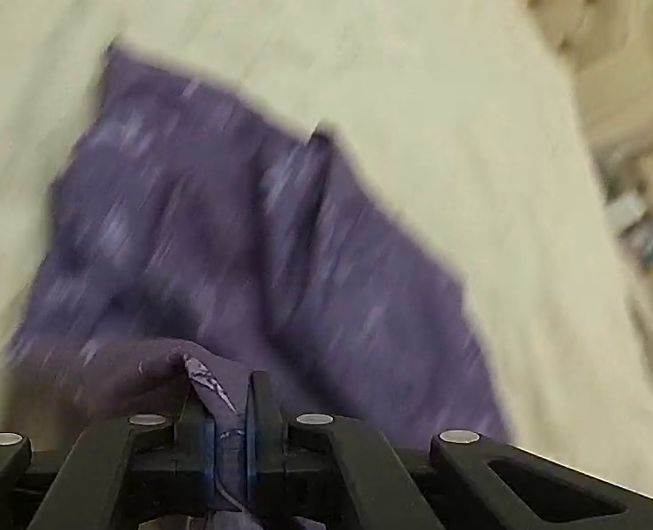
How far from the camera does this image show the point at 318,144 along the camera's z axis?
48.3 cm

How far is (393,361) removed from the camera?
46.6 centimetres

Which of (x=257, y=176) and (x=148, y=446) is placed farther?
(x=257, y=176)

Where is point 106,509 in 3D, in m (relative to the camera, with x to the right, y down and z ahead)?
(-0.026, 0.030, 0.073)

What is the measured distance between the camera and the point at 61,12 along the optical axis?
0.355 m

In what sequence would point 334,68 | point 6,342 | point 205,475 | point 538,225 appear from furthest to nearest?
point 538,225, point 334,68, point 6,342, point 205,475

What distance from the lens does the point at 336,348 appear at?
405mm

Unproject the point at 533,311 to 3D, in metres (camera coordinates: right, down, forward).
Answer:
(0.235, 0.053, 0.726)

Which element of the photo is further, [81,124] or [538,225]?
[538,225]

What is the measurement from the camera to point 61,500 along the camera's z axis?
0.245ft

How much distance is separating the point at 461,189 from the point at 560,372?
0.771ft

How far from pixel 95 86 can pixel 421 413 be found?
0.308m

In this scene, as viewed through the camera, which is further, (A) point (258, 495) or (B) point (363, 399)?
(B) point (363, 399)

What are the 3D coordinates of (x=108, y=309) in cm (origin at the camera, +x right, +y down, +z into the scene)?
(-10.6, 2.2, 31.3)

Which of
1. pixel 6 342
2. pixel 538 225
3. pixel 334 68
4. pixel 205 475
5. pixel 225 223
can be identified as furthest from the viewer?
pixel 538 225

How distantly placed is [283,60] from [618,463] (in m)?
0.583

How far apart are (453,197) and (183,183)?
0.368 m

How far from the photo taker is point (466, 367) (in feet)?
1.743

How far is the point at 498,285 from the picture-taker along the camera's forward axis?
2.232ft

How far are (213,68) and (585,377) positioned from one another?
0.576 m

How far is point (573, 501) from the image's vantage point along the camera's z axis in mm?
82

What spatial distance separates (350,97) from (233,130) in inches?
7.75

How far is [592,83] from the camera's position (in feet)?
5.818
